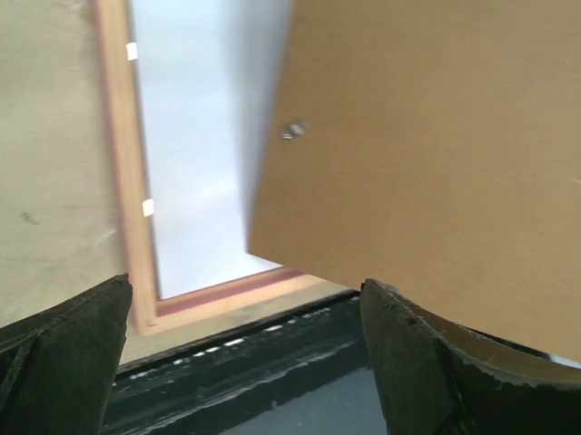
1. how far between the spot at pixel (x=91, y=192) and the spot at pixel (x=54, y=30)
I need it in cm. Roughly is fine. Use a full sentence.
The 3D distance between the spot at pixel (x=91, y=192) and the spot at pixel (x=54, y=30) comes to 10 centimetres.
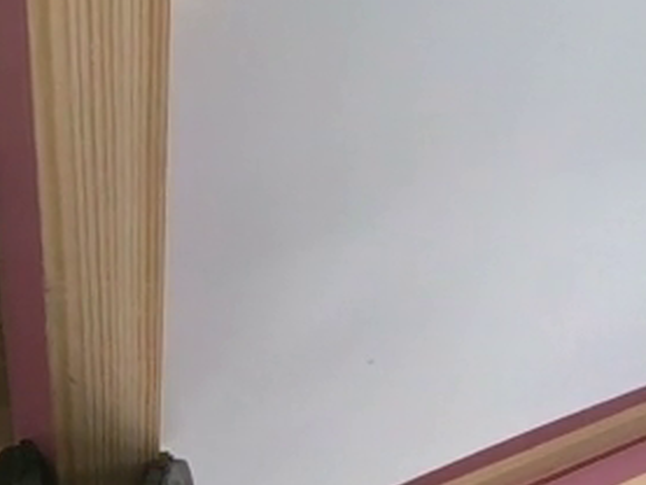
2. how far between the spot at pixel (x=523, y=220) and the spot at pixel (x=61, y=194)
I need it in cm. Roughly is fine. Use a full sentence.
The 3D distance between the spot at pixel (x=523, y=220) and the spot at pixel (x=61, y=194) comes to 10 centimetres.
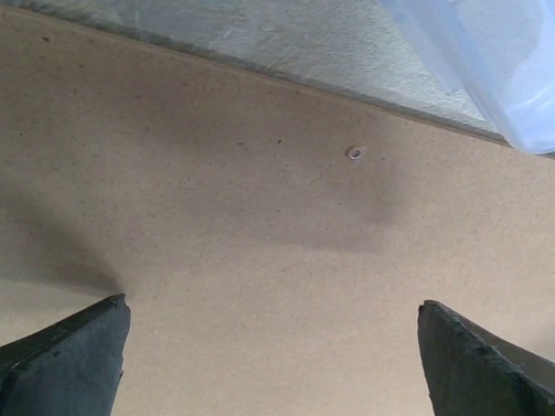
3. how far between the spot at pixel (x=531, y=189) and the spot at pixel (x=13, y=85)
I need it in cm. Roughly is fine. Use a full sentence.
The 3D distance between the spot at pixel (x=531, y=189) and the spot at pixel (x=13, y=85) comes to 16 centimetres.
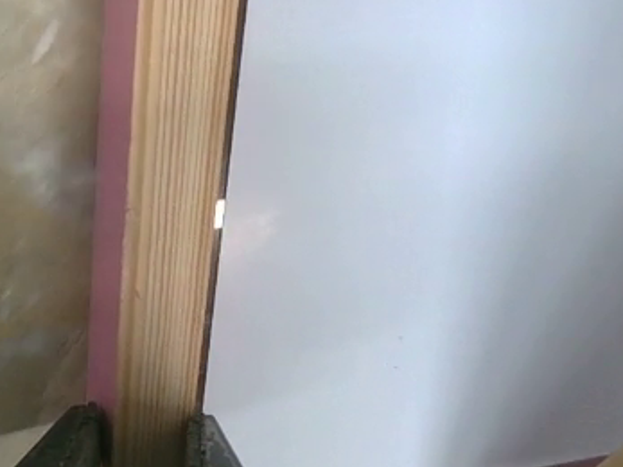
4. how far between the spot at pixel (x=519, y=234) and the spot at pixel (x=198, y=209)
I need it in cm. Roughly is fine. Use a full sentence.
The 3D distance between the spot at pixel (x=519, y=234) and the spot at pixel (x=198, y=209) comes to 8 centimetres.
